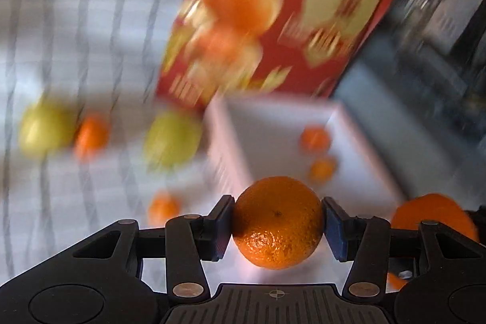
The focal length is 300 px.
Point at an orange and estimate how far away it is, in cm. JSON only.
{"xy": [278, 218], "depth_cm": 12.3}
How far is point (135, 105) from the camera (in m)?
0.359
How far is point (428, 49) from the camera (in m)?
0.398
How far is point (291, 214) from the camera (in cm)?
12.4
